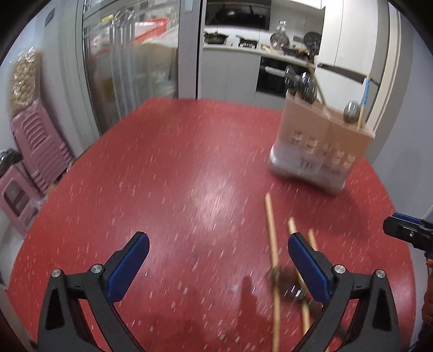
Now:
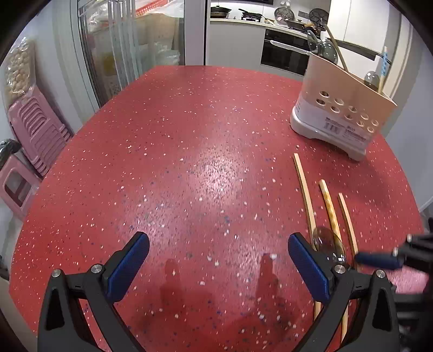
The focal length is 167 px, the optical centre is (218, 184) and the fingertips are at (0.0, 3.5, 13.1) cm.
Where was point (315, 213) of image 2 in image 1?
[280, 252]
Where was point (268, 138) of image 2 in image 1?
[244, 179]
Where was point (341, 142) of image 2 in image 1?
[315, 179]
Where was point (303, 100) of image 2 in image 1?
[279, 140]
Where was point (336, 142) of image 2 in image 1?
[311, 180]
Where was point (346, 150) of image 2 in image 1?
[321, 187]
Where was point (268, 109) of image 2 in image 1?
[248, 148]
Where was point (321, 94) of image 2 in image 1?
[296, 134]
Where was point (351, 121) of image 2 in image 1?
[325, 159]
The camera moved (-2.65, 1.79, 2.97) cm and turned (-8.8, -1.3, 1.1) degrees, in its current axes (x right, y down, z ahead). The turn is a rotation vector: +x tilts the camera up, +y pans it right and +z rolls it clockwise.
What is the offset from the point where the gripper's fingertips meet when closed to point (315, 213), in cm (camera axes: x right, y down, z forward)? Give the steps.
In image 1: (280, 252)
Lens distortion: too large to triangulate
Estimated depth ≈ 16.0 cm
Right of the camera ≈ 10.8 cm
Down from the camera ≈ 3.2 cm
Offset = (right, down, depth) − fingertips = (10.8, 3.2, 16.0) − (0.0, 3.5, 13.1) = (10.8, -0.3, 2.9) cm
If I closed now, would that point be between the fingertips? no
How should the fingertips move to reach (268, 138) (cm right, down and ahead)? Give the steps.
In image 1: (244, 179)
Lens distortion: too large to triangulate
Estimated depth ≈ 22.6 cm
Right of the camera ≈ 7.3 cm
Down from the camera ≈ -6.7 cm
Offset = (right, down, depth) − fingertips = (7.3, -6.7, 22.6) − (0.0, 3.5, 13.1) = (7.3, -10.2, 9.5) cm
If I closed now, would that point be between the fingertips? no
